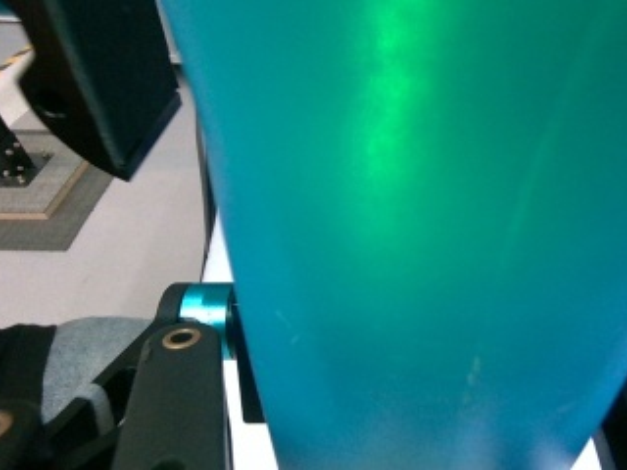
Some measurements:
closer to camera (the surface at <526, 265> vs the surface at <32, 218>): the surface at <526, 265>
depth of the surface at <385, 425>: 6 centimetres
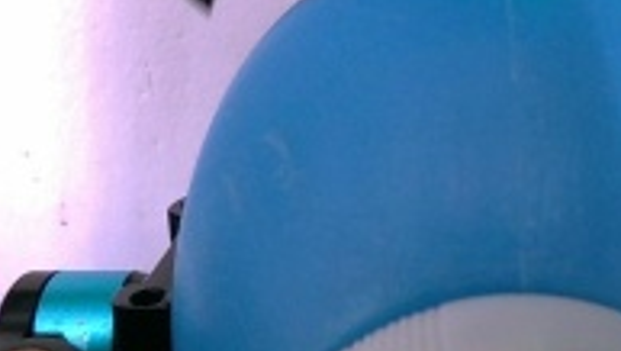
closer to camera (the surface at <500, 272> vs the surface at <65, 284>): the surface at <500, 272>
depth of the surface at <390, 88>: 8 centimetres
